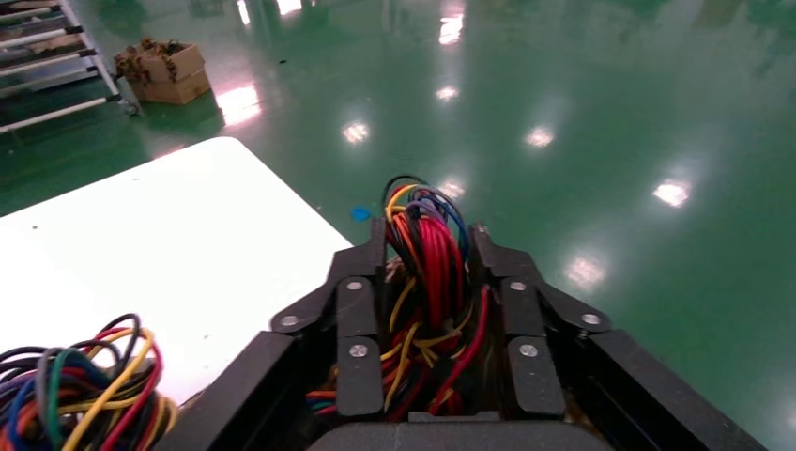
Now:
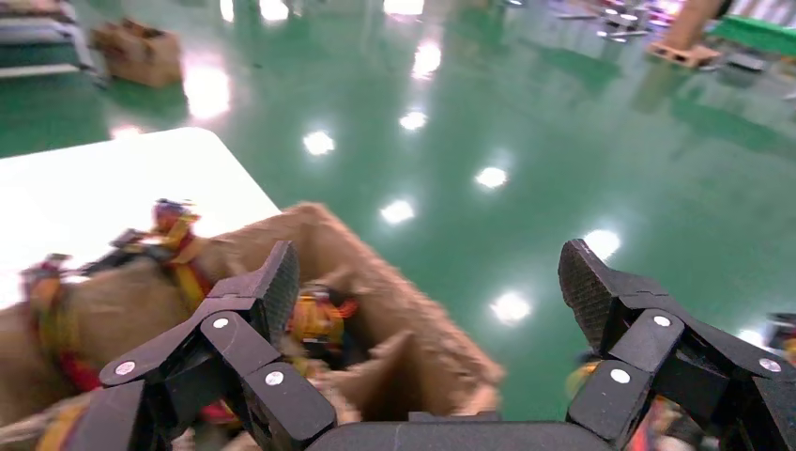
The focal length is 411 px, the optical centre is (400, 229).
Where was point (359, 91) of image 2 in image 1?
[393, 68]
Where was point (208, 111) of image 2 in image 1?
[239, 118]
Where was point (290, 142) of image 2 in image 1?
[327, 134]
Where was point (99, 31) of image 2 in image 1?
[121, 57]
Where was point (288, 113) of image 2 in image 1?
[322, 105]
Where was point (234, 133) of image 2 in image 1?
[266, 136]
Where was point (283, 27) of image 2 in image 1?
[300, 17]
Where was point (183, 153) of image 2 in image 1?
[205, 173]
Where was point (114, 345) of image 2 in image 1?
out of view
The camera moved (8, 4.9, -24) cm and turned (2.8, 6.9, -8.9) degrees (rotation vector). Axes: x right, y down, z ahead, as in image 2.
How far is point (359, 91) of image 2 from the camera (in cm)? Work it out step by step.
Match in image 1: (393, 68)
Lens distortion: small
Without the rotation = (393, 68) rotated by (-2.8, -6.9, 8.9) degrees = (367, 87)
Shift in x = 367 − 359 = 8 px, too small to triangulate
Depth ≈ 291.7 cm
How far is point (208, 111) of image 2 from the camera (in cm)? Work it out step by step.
Match in image 1: (239, 118)
Lens distortion: small
Without the rotation = (239, 118) rotated by (-2.8, -6.9, 8.9) degrees = (201, 106)
Shift in x = 201 − 208 = -7 px, too small to triangulate
Depth ≈ 236.0 cm
